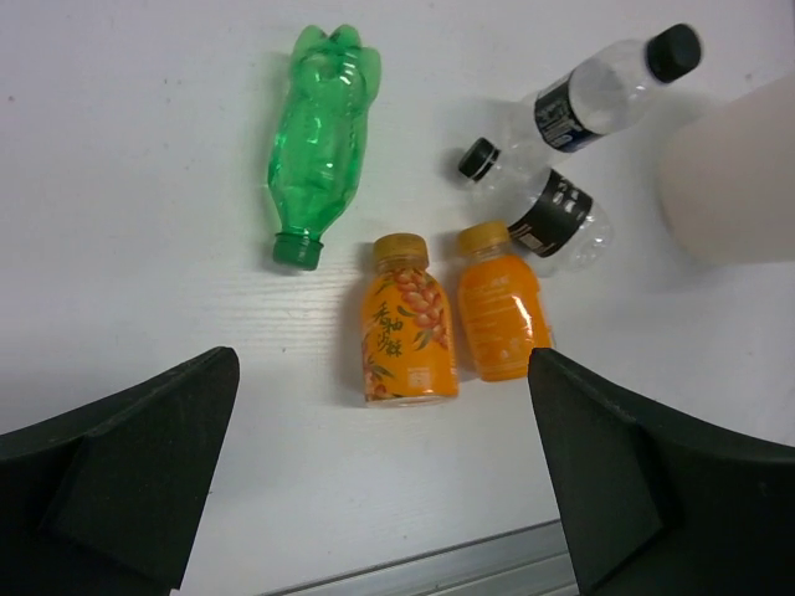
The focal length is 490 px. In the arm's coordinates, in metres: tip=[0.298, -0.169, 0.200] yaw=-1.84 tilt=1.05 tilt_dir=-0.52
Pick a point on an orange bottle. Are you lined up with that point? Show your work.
Orange bottle: pixel (498, 286)
Going straight down, the gripper lands at: (279, 358)
Gap right in the picture ≈ 0.147 m
Gap up in the picture ≈ 0.051 m
Picture right, in the arm's axes = (cos(yaw), sin(yaw)) = (cos(-1.84), sin(-1.84)) = (-0.266, -0.964)
Picture up, in the arm's axes = (-sin(yaw), cos(yaw)) = (0.964, -0.266)
Move = gap right · picture right + gap up · picture up = 0.147 · (-0.266, -0.964) + 0.051 · (0.964, -0.266) = (0.010, -0.155) m
Target = tip + move = (0.298, -0.169) + (0.010, -0.155) = (0.308, -0.324) m
Distance to move = √(0.010² + (-0.155)²) = 0.155 m
Lined up (within 0.02 m)? 0.155 ≥ 0.02, so no
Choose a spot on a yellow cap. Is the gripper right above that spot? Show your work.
Yellow cap: pixel (487, 235)
Going straight down, the gripper lands at: (279, 358)
Gap right in the picture ≈ 0.144 m
Gap up in the picture ≈ 0.091 m
Picture right, in the arm's axes = (cos(yaw), sin(yaw)) = (cos(-1.84), sin(-1.84)) = (-0.266, -0.964)
Picture up, in the arm's axes = (-sin(yaw), cos(yaw)) = (0.964, -0.266)
Move = gap right · picture right + gap up · picture up = 0.144 · (-0.266, -0.964) + 0.091 · (0.964, -0.266) = (0.049, -0.163) m
Target = tip + move = (0.298, -0.169) + (0.049, -0.163) = (0.347, -0.332) m
Distance to move = √(0.049² + (-0.163)²) = 0.170 m
Lined up (within 0.02 m)? 0.170 ≥ 0.02, so no
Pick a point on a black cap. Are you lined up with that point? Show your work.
Black cap: pixel (675, 50)
Going straight down, the gripper lands at: (279, 358)
Gap right in the picture ≈ 0.204 m
Gap up in the picture ≈ 0.182 m
Picture right, in the arm's axes = (cos(yaw), sin(yaw)) = (cos(-1.84), sin(-1.84)) = (-0.266, -0.964)
Picture up, in the arm's axes = (-sin(yaw), cos(yaw)) = (0.964, -0.266)
Move = gap right · picture right + gap up · picture up = 0.204 · (-0.266, -0.964) + 0.182 · (0.964, -0.266) = (0.121, -0.245) m
Target = tip + move = (0.298, -0.169) + (0.121, -0.245) = (0.419, -0.414) m
Distance to move = √(0.121² + (-0.245)²) = 0.273 m
Lined up (within 0.02 m)? 0.273 ≥ 0.02, so no
